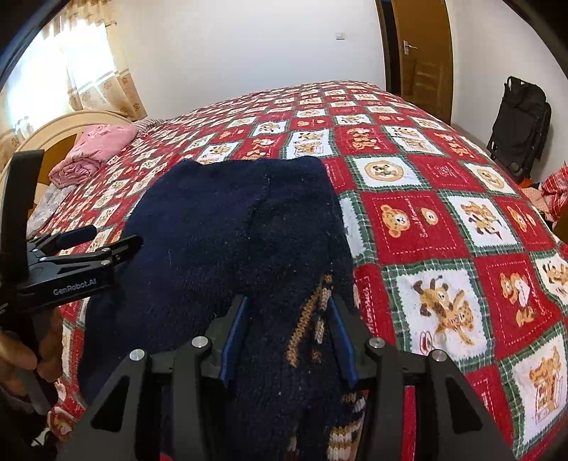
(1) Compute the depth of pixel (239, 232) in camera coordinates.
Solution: ~14.7 centimeters
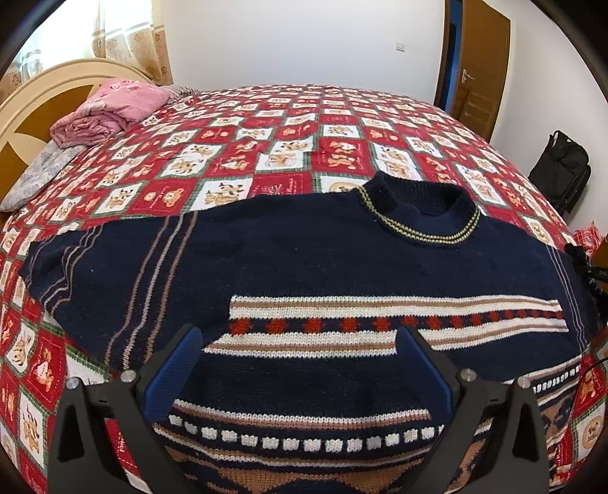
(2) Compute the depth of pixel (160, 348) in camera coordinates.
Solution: ~13.0 centimeters
